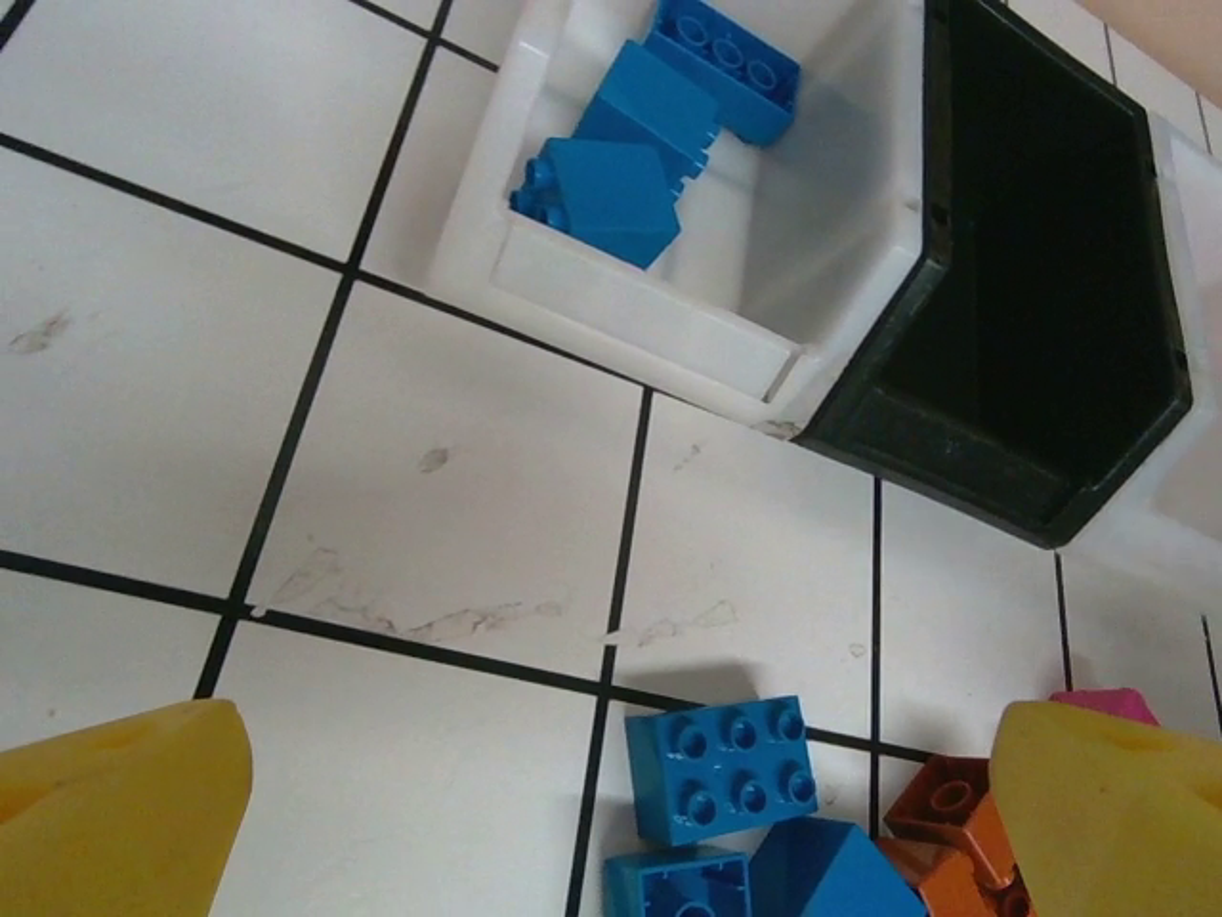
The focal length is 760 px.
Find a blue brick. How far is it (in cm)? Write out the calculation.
Position in the image: (694, 879)
Opposite edges: (604, 881), (747, 881)
Span in the image = 747 − 604 = 143 px
Real span ≈ 3.7 cm
Distance from the camera = focal length × real span / span in the image = 760 × 3.7 / 143 = 19.7 cm
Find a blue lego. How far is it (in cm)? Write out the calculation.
Position in the image: (715, 768)
Opposite edges: (632, 784), (808, 761)
Span in the image = √((808 − 632)² + (784 − 761)²) = 177 px
Real span ≈ 5.0 cm
Distance from the camera = focal length × real span / span in the image = 760 × 5.0 / 177 = 21.5 cm
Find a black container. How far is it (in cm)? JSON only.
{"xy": [1016, 381], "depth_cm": 31.1}
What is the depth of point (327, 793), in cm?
17.6
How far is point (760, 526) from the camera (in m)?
0.256
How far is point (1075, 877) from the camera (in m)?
0.079
